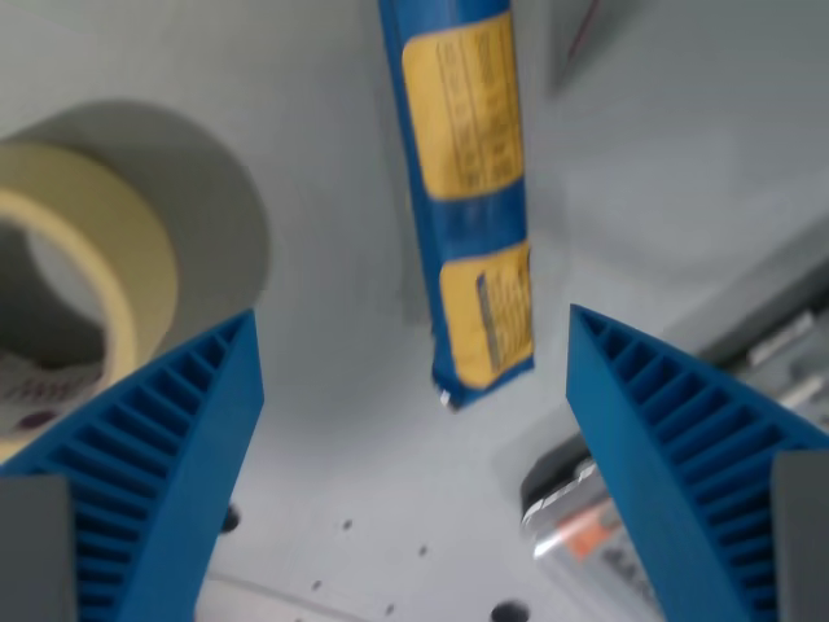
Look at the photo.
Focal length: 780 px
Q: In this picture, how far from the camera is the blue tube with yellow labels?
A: approximately 9.1in
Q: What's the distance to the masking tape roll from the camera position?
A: approximately 9.6in
